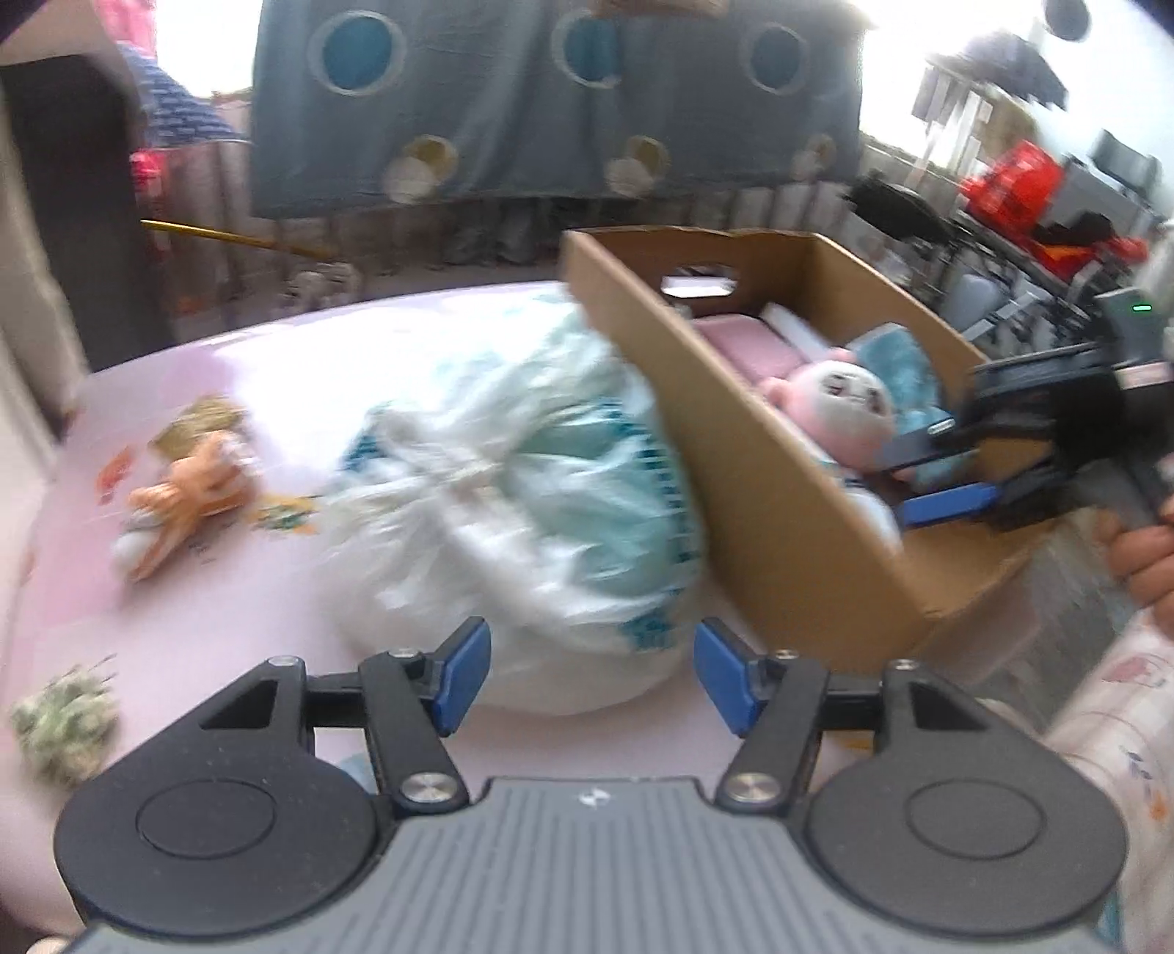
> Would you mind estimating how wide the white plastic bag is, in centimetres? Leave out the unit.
20.1
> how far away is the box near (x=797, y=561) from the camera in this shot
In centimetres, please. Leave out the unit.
25.2
